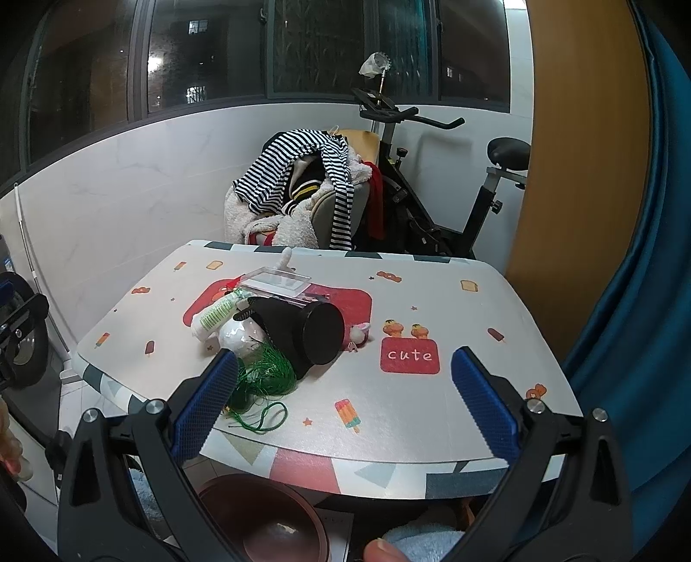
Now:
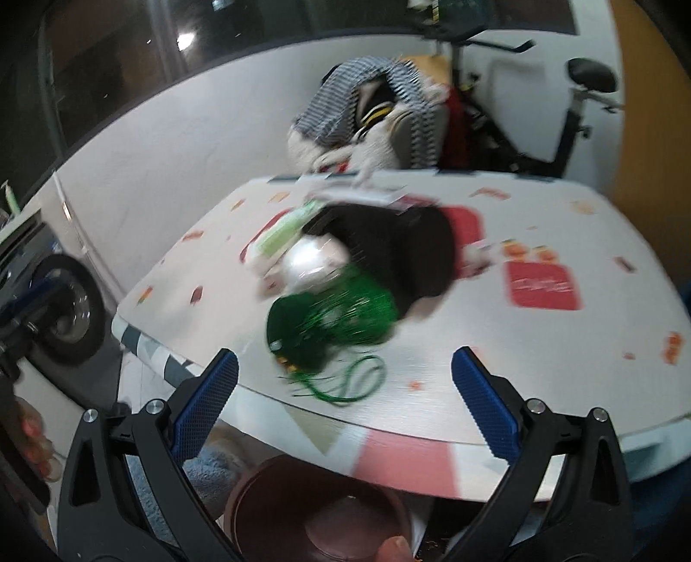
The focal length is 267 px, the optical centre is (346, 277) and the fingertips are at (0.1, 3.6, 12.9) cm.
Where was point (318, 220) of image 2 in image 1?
[244, 309]
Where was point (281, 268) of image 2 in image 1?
[218, 336]
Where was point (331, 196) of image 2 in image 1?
[254, 286]
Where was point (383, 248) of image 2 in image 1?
[288, 332]
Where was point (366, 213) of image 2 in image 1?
[277, 305]
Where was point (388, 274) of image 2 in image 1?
[291, 349]
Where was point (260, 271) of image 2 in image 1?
[203, 337]
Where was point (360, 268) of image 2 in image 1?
[272, 344]
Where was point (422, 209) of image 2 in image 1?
[318, 304]
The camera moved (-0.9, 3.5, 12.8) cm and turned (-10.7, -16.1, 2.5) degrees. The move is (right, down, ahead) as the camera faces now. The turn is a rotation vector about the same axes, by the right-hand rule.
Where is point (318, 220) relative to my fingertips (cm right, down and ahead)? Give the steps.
Same point in image 1: (244, 309)
Lens distortion: small
With the camera's turn undone = (244, 309) rotated by (10.7, 16.1, -2.5) degrees = (324, 261)
Shift in y = 261 - 220 = 41 px
Pixels from centre = 261 - 277 = -16 px
Depth = (focal length * move down - pixels from centre * move ahead) / shift = (267 * 3.5 - (-16) * 12.8) / 41 = (934.5 - (-204.8)) / 41 = 1139.3 / 41 = 27.8 cm
Right of the camera = (x - centre x) * depth / focal length = (318 - 346) * 27.8 / 267 = -2.9 cm
Down from the camera = (y - centre y) * depth / focal length = (220 - 277) * 27.8 / 267 = -5.9 cm
From the fingertips = (right, down, depth) - fingertips = (-2.9, -5.9, 27.8) - (0.1, 3.6, 12.9) = (-3.0, -9.5, 14.9) cm
Between the fingers? no
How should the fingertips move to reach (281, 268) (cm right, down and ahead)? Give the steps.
Same point in image 1: (218, 336)
Lens distortion: too large to triangulate
Depth by eye: about 30.6 cm
Right of the camera = (x - centre x) * depth / focal length = (281 - 346) * 30.6 / 267 = -7.4 cm
Down from the camera = (y - centre y) * depth / focal length = (268 - 277) * 30.6 / 267 = -1.0 cm
From the fingertips = (right, down, depth) - fingertips = (-7.4, -1.0, 30.6) - (0.1, 3.6, 12.9) = (-7.5, -4.6, 17.7) cm
Between the fingers? no
